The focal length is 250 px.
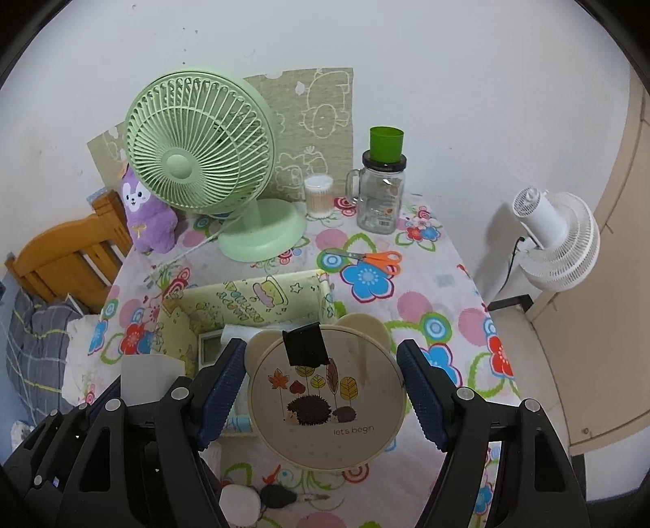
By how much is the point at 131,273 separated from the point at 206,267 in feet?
0.663

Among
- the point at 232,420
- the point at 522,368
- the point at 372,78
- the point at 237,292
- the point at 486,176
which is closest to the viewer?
the point at 232,420

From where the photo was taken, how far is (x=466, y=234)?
668mm

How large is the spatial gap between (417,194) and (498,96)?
33.3cm

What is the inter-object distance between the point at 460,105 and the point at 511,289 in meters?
0.992

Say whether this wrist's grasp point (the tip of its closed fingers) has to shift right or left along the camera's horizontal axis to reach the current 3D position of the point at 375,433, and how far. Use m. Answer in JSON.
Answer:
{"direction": "right", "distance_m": 0.023}

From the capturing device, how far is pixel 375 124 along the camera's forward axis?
419 millimetres

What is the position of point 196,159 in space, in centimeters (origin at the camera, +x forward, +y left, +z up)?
(23.0, 14.0, 13.2)

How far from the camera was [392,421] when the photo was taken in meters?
0.096

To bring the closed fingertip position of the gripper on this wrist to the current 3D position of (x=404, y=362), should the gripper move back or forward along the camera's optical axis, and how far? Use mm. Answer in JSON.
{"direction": "back", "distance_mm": 27}

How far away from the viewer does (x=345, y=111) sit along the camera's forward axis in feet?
1.301

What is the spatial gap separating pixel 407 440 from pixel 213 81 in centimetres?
43.5

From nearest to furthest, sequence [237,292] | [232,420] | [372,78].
1. [232,420]
2. [237,292]
3. [372,78]

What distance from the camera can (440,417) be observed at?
0.215 feet

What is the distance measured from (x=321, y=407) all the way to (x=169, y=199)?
1.063 feet

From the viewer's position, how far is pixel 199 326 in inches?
11.91

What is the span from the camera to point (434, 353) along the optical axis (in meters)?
0.296

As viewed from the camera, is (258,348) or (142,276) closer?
(258,348)

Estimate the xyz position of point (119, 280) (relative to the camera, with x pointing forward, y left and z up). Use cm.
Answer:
(41.8, 45.1, -0.4)

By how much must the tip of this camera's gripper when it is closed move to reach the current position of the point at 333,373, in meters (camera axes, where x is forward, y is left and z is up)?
(-0.024, -0.003, -0.005)

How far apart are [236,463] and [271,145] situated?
0.368 m

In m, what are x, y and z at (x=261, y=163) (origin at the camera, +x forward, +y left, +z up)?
(0.267, 0.073, 0.134)

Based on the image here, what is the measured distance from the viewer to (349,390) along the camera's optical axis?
102 millimetres

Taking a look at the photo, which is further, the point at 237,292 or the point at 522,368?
the point at 522,368

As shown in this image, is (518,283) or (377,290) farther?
(518,283)

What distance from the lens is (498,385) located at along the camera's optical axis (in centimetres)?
25.3

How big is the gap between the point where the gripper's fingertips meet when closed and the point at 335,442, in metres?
0.051
